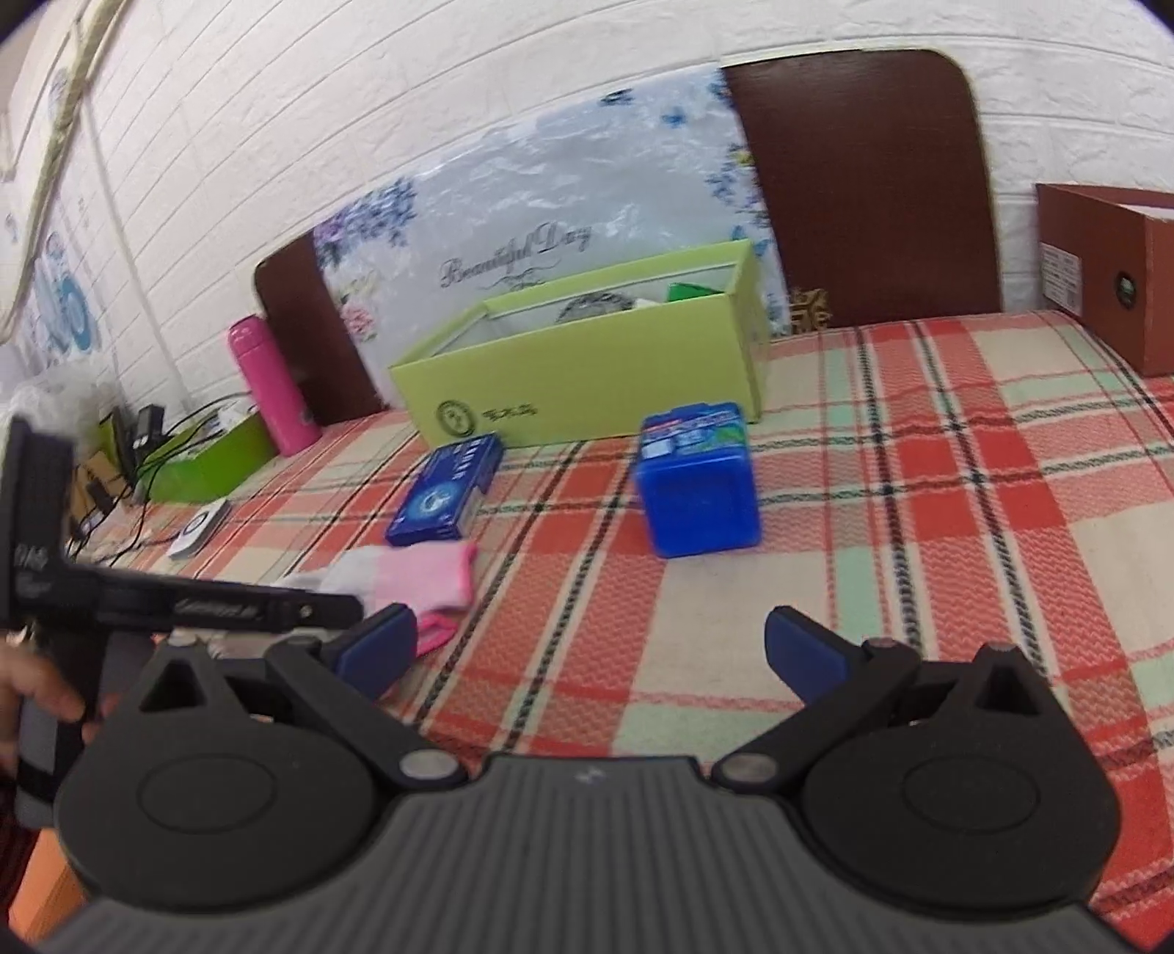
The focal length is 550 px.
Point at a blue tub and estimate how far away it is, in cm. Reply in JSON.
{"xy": [698, 478], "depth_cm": 24.1}
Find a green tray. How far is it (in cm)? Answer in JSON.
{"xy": [213, 456], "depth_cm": 59.3}
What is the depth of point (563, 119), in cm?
41.3
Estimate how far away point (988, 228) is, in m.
0.337
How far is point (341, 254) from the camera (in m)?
0.553
